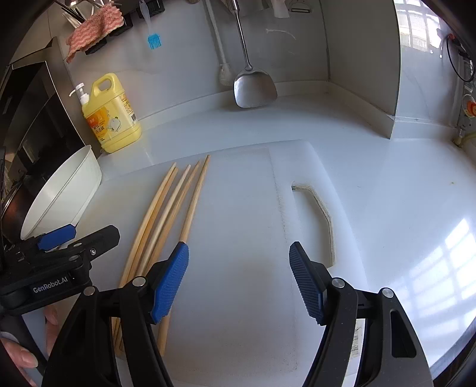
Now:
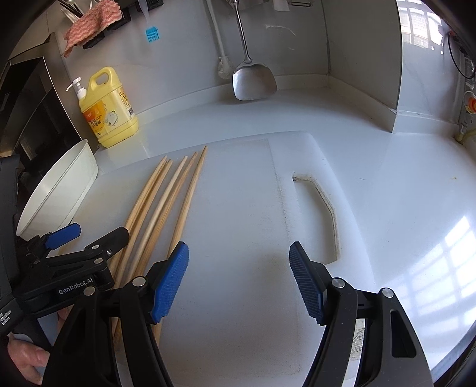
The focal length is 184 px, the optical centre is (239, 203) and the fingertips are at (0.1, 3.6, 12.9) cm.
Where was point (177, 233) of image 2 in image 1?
[183, 238]
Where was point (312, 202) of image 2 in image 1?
[310, 211]
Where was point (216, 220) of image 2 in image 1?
[219, 226]
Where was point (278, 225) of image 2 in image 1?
[277, 232]
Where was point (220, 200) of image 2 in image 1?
[223, 207]
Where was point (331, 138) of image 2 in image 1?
[330, 146]
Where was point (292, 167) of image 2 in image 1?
[291, 176]
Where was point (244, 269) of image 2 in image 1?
[245, 272]
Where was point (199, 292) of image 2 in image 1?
[203, 293]
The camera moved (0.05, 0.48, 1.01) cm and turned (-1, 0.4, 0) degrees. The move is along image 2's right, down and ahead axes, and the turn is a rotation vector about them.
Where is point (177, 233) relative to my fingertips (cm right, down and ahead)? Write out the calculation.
Match in image 1: (183, 238)
Lens distortion: small
Corrected for the turn = (183, 238) rotated by (1, -0.4, 0) degrees = (182, 235)
Shift in x = 182 - 177 = 5 px, too small to triangulate
Depth by eye ≈ 15.2 cm
Right of the camera ≈ -5.4 cm
Down from the camera ≈ 2.6 cm
Offset = (right, down, depth) - fingertips = (-5.4, 2.6, 15.2) - (0.1, 3.6, 12.9) = (-5.5, -1.0, 2.3) cm
Between the fingers? no
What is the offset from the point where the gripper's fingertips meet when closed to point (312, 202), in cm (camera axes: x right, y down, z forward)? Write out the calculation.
Match in image 1: (310, 211)
Lens distortion: small
Corrected for the turn = (310, 211) rotated by (1, -0.4, 0) degrees = (308, 208)
Shift in y = 208 - 202 = 6 px, too small to triangulate
Depth by eye ≈ 15.4 cm
Right of the camera ≈ 6.5 cm
Down from the camera ≈ 0.0 cm
Offset = (right, down, depth) - fingertips = (6.5, 0.0, 15.4) - (0.1, 3.6, 12.9) = (6.4, -3.6, 2.5) cm
Between the fingers? no
